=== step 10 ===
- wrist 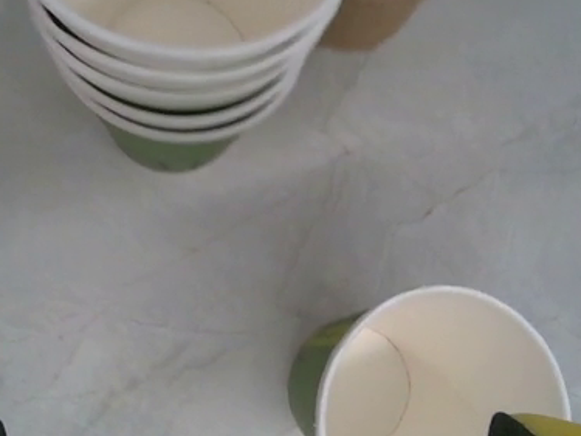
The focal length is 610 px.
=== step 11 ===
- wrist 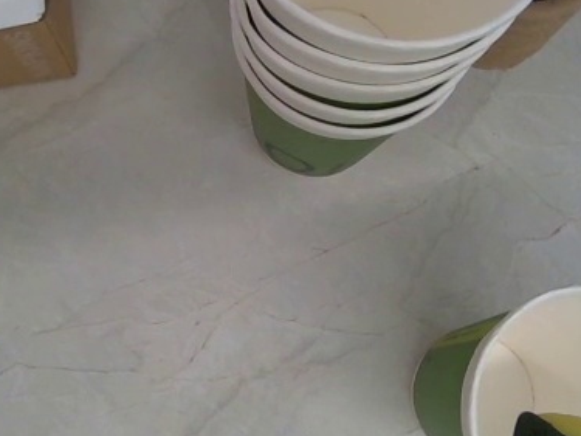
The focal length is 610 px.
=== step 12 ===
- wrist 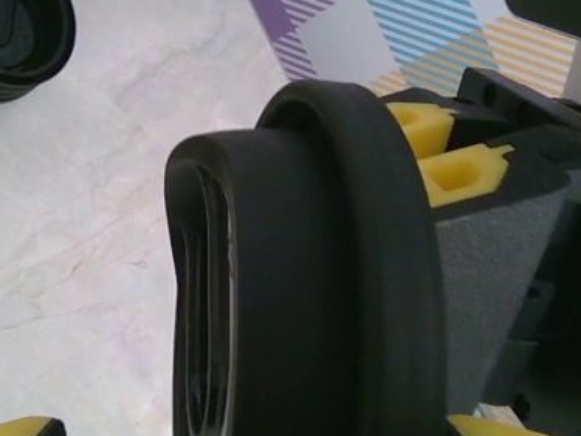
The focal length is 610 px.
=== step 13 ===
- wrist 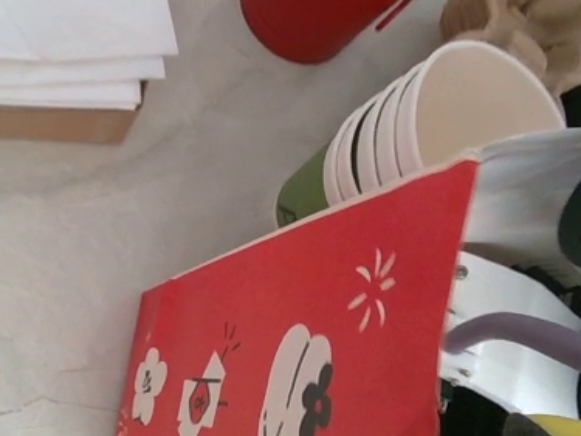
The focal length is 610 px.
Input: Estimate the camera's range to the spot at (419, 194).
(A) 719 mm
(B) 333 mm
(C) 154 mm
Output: (C) 154 mm
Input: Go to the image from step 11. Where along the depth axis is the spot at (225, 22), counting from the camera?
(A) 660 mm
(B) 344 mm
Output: (B) 344 mm
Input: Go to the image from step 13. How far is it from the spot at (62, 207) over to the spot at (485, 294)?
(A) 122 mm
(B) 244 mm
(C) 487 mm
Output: (B) 244 mm
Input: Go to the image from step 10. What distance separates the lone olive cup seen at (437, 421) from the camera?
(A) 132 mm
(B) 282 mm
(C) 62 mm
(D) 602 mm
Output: (B) 282 mm
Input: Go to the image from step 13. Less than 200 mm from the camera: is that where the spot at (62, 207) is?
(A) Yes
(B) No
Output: (B) No
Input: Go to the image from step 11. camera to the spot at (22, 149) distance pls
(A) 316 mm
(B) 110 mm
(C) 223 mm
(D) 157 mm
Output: (A) 316 mm
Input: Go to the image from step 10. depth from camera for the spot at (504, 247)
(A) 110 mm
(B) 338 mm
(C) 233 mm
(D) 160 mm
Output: (B) 338 mm
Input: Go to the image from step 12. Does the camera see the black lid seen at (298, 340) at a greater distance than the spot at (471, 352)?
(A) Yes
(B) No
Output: (B) No
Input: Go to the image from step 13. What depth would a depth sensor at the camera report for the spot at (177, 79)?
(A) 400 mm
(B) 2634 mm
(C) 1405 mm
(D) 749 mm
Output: (A) 400 mm
